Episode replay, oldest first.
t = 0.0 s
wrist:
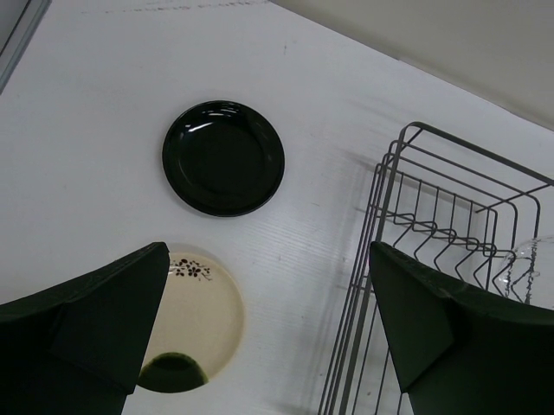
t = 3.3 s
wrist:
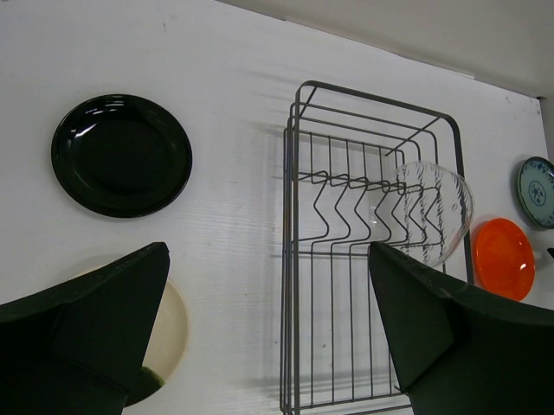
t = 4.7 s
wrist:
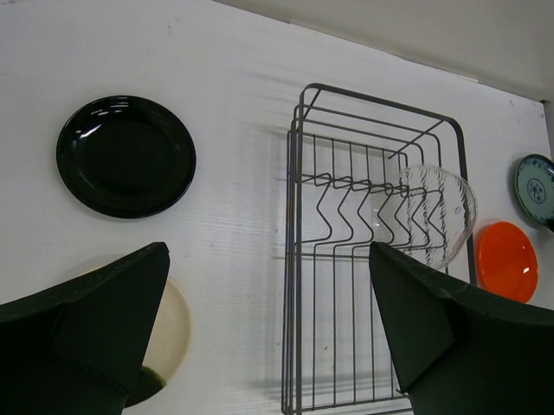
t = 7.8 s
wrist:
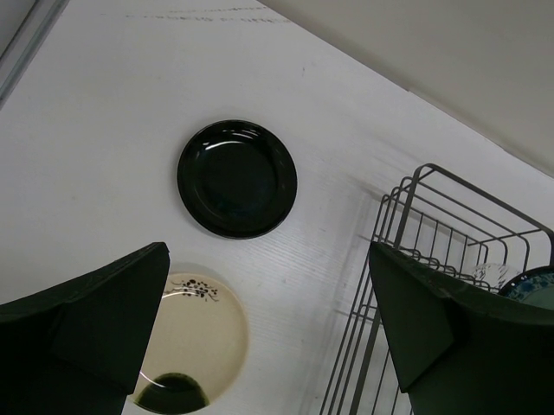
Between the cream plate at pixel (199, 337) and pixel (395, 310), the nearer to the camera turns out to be pixel (395, 310).
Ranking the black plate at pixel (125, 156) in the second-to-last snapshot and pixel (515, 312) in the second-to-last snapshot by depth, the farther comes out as the black plate at pixel (125, 156) in the second-to-last snapshot.
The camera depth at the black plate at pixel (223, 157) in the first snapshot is 431 millimeters.
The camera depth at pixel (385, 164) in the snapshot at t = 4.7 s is 553 millimeters.
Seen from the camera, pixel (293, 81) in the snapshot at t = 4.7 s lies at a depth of 517 millimeters.
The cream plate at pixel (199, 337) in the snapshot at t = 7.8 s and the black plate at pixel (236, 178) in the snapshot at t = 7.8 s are 195 millimeters apart.
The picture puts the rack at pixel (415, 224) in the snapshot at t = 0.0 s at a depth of 492 millimeters.
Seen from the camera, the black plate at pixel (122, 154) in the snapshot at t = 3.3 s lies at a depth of 401 millimeters.
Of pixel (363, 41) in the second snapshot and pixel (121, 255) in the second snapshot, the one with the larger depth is pixel (363, 41) in the second snapshot.
